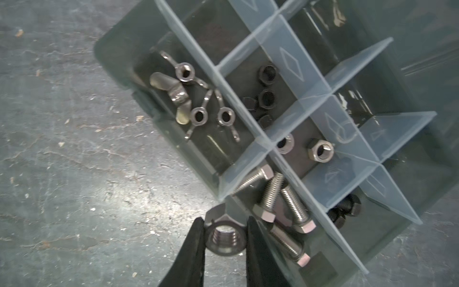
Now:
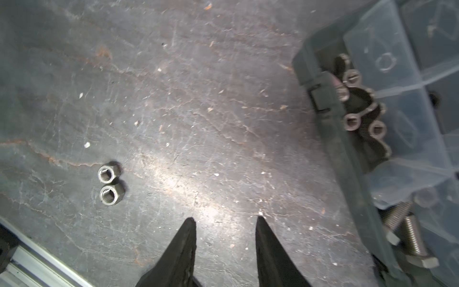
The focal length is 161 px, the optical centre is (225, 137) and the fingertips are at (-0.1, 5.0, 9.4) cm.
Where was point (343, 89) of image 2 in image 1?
[180, 85]
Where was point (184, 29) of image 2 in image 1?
[1, 65]
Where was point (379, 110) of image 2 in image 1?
[216, 97]
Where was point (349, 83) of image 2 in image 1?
[183, 78]
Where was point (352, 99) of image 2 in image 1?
[197, 91]
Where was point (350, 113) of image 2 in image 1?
[195, 107]
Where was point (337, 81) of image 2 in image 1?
[170, 79]
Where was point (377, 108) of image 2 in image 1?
[213, 96]
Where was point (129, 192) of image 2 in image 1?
out of view
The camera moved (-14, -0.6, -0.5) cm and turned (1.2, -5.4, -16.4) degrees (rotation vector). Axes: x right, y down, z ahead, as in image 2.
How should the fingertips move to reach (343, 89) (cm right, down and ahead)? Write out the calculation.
Same point in image 1: (180, 85)
Lens distortion: small
With the camera's turn undone = (180, 85) rotated by (-1.2, 5.4, 16.4) degrees = (212, 81)
Disparity in x = 212 - 343 = -131 px
Pixels from centre = 212 - 225 = -13 px
Depth = (focal length * move right - pixels from centre * move ahead) / disparity = (161 * (-14) - (-13) * (-0.5)) / (-131) = (-2254 - 6.5) / (-131) = -2260.5 / (-131) = 17.3 cm
Right of the camera ≈ 12.7 cm
Down from the camera ≈ -4.8 cm
Offset = (right, down, depth) - fingertips = (12.7, -4.8, 17.3) - (-0.1, 5.0, 9.4) = (12.8, -9.8, 7.9) cm
Between the fingers? no
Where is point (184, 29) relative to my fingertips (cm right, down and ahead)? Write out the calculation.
Same point in image 1: (1, 65)
Lens distortion: small
With the camera's turn undone = (1, 65) rotated by (-1.2, 5.4, 16.4) degrees = (67, 25)
Disparity in x = 67 - 184 = -117 px
Pixels from centre = 67 - 225 = -158 px
Depth = (focal length * move right - pixels from centre * move ahead) / disparity = (161 * (-14) - (-158) * (-0.5)) / (-117) = (-2254 - 79) / (-117) = -2333 / (-117) = 19.9 cm
Right of the camera ≈ -5.1 cm
Down from the camera ≈ -12.5 cm
Offset = (right, down, depth) - fingertips = (-5.1, -12.5, 19.9) - (-0.1, 5.0, 9.4) = (-5.0, -17.5, 10.5) cm
Between the fingers? no
